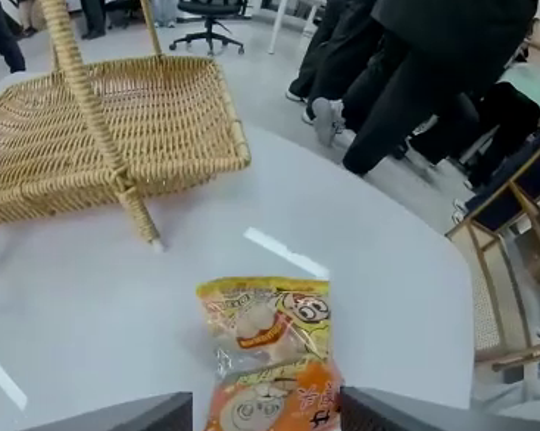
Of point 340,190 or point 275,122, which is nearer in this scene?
point 340,190

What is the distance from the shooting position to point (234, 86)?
148.0 centimetres

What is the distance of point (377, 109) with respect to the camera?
31.63 inches

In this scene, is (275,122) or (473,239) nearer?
(473,239)

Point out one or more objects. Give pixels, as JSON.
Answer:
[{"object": "table", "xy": [13, 328]}, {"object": "snack packet", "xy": [265, 340]}]

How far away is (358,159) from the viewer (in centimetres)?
96.7

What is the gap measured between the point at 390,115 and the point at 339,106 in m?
0.322

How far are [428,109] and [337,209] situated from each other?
78.4 cm

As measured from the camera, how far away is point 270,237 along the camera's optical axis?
0.166 m

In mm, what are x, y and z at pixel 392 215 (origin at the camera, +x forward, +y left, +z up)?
(225, -130, 5)

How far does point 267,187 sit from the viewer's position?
0.199 metres

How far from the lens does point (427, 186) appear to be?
1.314 m

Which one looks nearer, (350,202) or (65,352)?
(65,352)

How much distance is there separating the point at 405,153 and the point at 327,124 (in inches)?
26.44

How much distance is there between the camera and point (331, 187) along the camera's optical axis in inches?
8.77

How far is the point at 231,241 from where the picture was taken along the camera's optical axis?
0.156m

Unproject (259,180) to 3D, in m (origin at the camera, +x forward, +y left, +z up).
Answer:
(0.203, 0.009, 0.032)

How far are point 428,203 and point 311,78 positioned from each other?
100.6 cm
